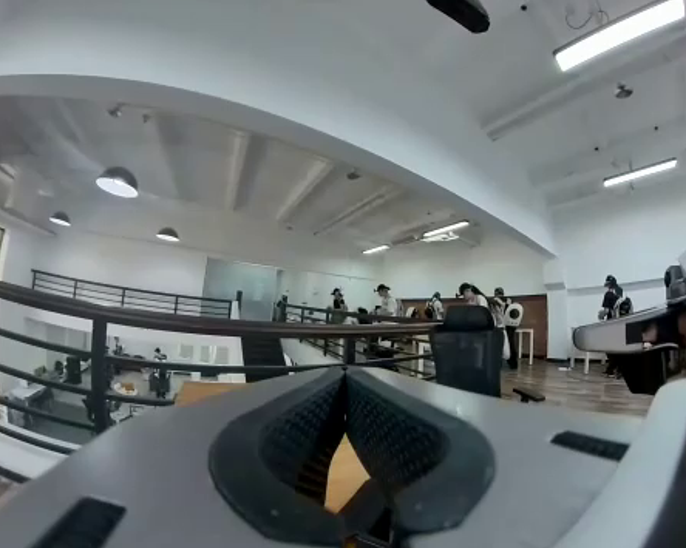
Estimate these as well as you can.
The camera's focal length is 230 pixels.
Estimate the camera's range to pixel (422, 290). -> 624 cm.
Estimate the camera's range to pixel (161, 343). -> 489 cm.
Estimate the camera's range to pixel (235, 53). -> 104 cm.
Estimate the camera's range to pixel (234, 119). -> 115 cm.
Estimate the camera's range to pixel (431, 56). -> 178 cm.
